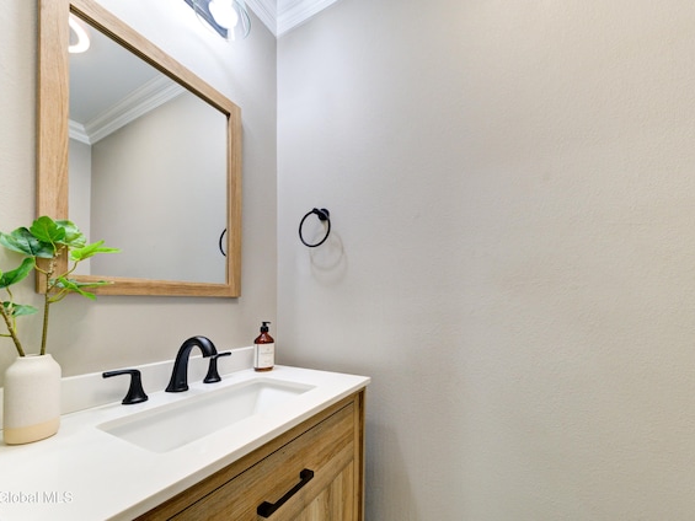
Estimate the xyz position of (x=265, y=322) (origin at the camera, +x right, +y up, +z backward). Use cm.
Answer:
(-34, -25, -130)

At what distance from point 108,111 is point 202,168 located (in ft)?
1.07

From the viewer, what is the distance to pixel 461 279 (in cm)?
108

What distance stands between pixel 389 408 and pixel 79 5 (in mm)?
1522

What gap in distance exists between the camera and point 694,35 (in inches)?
32.0

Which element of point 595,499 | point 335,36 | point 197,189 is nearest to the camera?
point 595,499

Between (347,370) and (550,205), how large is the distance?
91 centimetres

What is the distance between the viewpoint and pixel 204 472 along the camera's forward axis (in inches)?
20.7

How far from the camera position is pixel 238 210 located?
1.27 m

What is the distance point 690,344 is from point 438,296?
0.62 meters

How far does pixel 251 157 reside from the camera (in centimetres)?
138

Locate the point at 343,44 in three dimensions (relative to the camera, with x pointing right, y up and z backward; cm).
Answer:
(-2, 93, -137)

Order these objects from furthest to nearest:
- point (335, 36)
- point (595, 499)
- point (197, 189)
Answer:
1. point (335, 36)
2. point (197, 189)
3. point (595, 499)

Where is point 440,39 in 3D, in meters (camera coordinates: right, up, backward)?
(0.34, 0.80, -1.16)

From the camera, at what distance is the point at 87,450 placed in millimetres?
580

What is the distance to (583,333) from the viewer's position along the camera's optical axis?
898 millimetres

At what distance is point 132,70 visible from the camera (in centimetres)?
96

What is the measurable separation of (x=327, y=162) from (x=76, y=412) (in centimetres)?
115

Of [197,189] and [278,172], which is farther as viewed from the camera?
[278,172]

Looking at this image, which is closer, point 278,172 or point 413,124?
point 413,124

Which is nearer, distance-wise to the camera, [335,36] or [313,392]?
[313,392]

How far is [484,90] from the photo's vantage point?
3.51 ft

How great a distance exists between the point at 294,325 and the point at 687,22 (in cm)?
154
